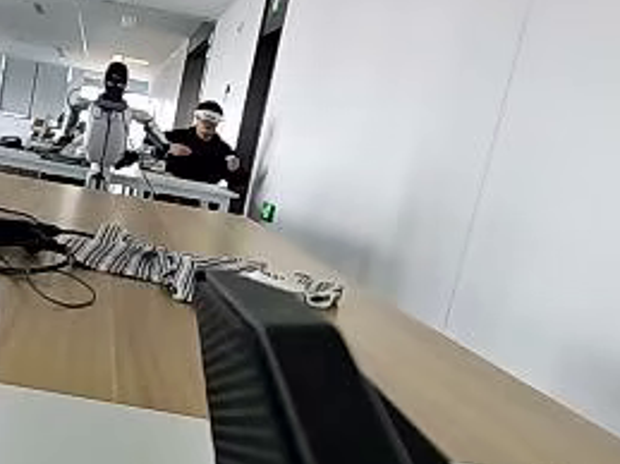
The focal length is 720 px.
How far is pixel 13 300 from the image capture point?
58.4 centimetres

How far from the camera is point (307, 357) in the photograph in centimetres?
7.3

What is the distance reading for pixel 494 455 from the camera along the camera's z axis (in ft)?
1.82

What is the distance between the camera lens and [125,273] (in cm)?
76.1

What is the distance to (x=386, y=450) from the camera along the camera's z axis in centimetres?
6.9

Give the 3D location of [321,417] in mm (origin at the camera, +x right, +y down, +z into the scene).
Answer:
(1, 17, 69)

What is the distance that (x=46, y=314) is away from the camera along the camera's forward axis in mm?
568

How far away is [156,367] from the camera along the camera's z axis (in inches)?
20.06

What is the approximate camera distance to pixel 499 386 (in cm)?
74.9

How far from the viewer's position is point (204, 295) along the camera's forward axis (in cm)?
9.6
